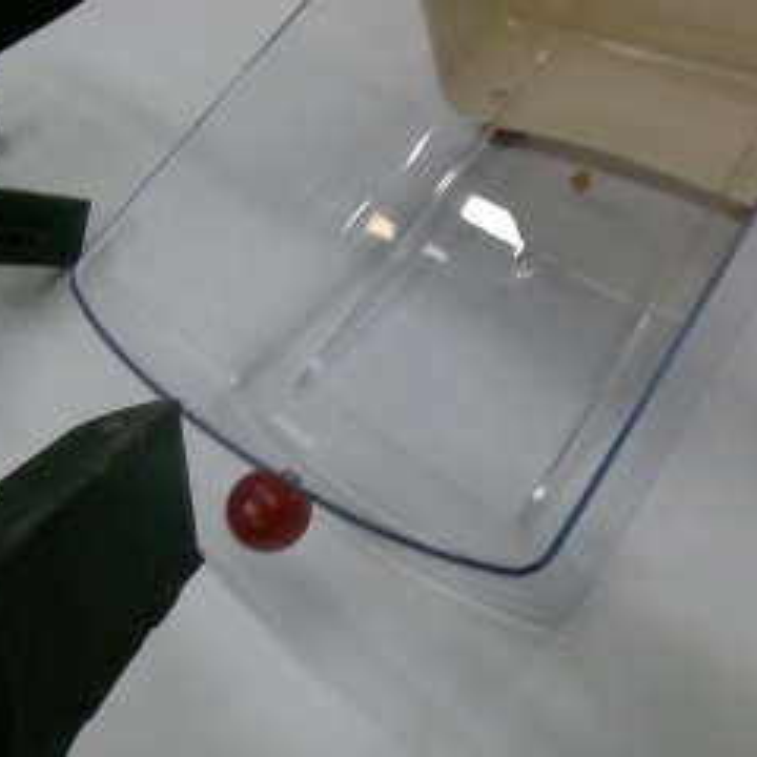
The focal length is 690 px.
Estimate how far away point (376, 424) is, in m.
0.187
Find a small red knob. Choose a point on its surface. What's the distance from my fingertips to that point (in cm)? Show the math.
Where the fingertips would meet: at (523, 418), depth: about 11.2 cm
Small red knob: at (263, 515), depth: about 14.0 cm
Ahead = object depth - fingertip depth = 14.0 - 11.2 = 2.8 cm
Right of the fingertips: about -5.1 cm
Down from the fingertips: about 2.2 cm
Straight-line distance = sqrt(ahead^2 + right^2 + down^2) = sqrt(2.8^2 + (-5.1)^2 + 2.2^2) = 6.2 cm
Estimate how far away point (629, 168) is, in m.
0.224
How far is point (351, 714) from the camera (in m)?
0.149
